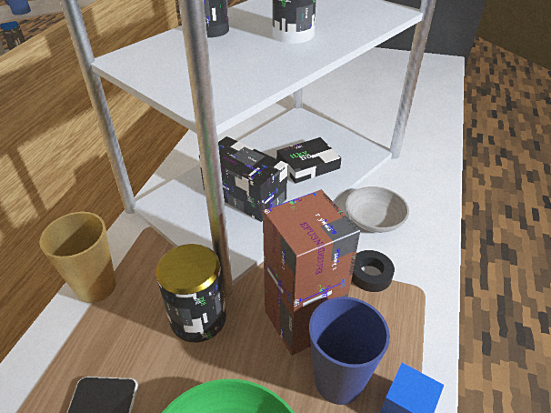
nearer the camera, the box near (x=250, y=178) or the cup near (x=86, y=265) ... The cup
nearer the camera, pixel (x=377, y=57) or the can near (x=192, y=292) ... The can near (x=192, y=292)
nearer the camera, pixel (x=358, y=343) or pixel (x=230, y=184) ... Pixel (x=358, y=343)
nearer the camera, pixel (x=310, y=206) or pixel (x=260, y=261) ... Pixel (x=310, y=206)
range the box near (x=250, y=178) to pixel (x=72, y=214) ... 25.1 cm
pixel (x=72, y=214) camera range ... 57.0 cm
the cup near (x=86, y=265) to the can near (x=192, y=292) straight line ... 15.3 cm
